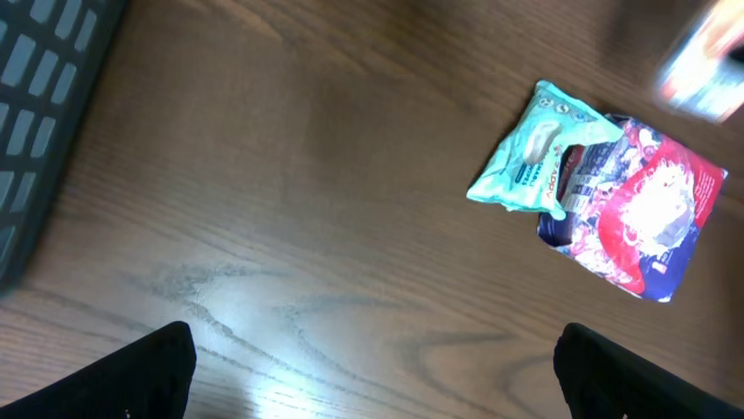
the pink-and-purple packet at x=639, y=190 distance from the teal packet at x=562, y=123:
8 cm.
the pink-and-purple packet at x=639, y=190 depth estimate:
31 cm.
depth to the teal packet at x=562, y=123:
32 cm.
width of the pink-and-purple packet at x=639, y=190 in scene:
13 cm.
